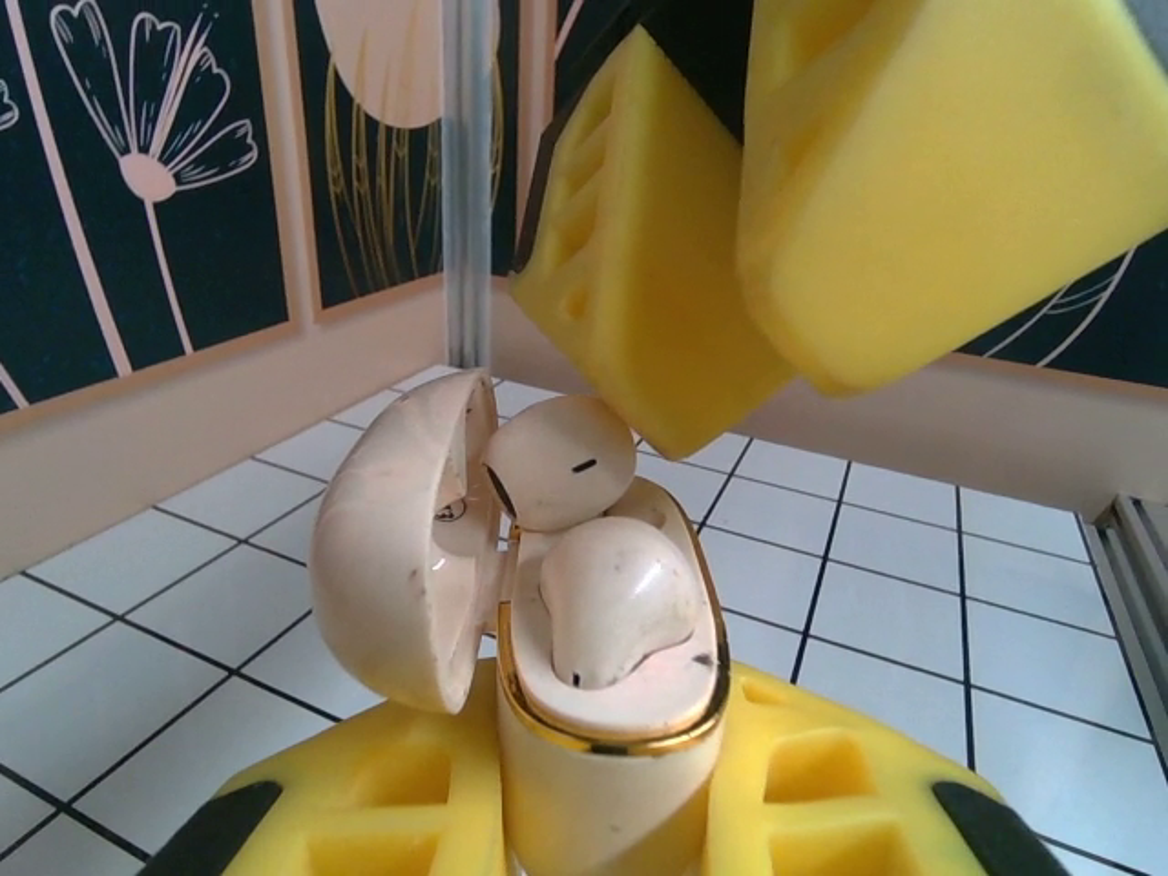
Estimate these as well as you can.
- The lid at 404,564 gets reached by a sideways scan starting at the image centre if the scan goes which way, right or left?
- Left
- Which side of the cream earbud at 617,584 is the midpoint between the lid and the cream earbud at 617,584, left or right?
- Left
